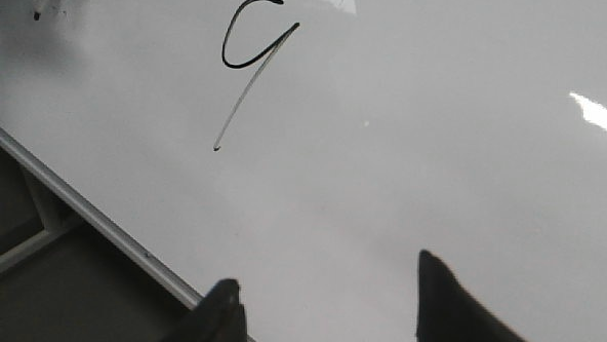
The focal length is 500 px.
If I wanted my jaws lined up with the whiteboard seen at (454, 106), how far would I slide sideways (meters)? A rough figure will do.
Looks like 0.08 m to the right.
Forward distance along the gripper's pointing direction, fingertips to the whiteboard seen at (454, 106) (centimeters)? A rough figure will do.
Approximately 24 cm.
